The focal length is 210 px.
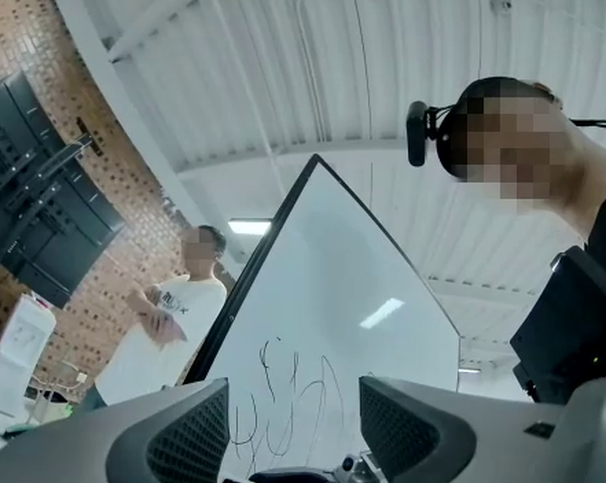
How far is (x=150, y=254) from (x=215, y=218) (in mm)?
1065

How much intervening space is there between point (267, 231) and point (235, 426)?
29.7 cm

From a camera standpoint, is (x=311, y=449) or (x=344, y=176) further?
(x=344, y=176)

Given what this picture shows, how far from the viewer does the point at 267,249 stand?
0.33 m

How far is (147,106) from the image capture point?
5.718ft

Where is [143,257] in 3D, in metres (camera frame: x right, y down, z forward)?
(-1.697, 0.117, 1.885)

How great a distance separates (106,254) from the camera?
1.51 metres

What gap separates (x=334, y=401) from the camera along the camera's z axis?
297mm

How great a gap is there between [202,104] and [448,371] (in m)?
2.66

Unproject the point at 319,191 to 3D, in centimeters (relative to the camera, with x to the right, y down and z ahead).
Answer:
(3.8, -11.7, 48.1)

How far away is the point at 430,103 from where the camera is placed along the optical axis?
1.22 m

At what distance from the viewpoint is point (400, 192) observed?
1.81 m

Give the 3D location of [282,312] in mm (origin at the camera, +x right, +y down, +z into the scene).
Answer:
(-32, 109, 305)

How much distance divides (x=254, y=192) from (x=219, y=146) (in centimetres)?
62.5

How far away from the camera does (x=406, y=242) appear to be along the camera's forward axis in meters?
2.20

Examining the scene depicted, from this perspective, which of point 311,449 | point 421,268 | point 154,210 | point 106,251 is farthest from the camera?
point 421,268

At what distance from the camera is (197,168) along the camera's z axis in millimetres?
2166

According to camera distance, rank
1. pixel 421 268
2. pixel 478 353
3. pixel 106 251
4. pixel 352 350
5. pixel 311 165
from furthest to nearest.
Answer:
pixel 478 353, pixel 421 268, pixel 106 251, pixel 311 165, pixel 352 350

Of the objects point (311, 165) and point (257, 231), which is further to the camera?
point (257, 231)

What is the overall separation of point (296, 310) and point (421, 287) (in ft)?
1.97

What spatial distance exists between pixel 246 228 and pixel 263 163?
0.83m

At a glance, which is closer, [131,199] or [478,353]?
[131,199]

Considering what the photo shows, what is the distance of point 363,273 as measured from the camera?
0.48 metres
